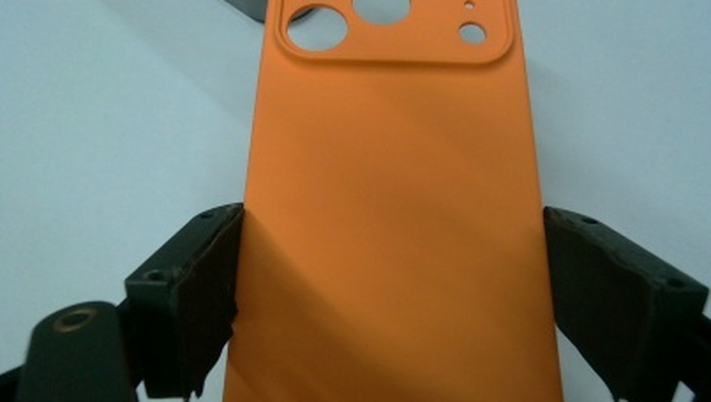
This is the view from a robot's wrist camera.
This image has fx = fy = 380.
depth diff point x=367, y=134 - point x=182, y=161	-0.070m.
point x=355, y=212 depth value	0.083m.
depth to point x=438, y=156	0.086m.
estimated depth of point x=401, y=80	0.090m.
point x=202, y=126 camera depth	0.163m.
